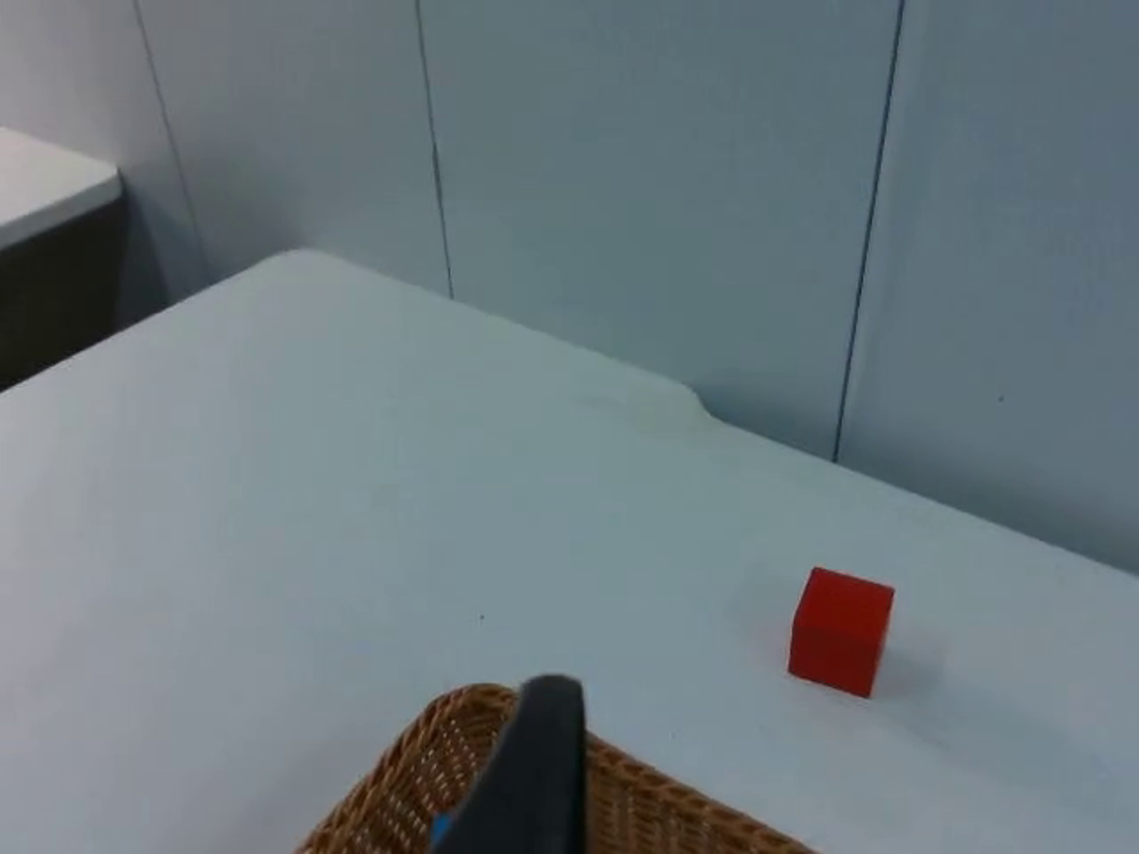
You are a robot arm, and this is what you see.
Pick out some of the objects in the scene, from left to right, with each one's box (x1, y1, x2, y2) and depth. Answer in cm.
- brown wicker basket: [299, 685, 810, 854]; 53.0 cm
- red cube: [788, 568, 895, 697]; 62.7 cm

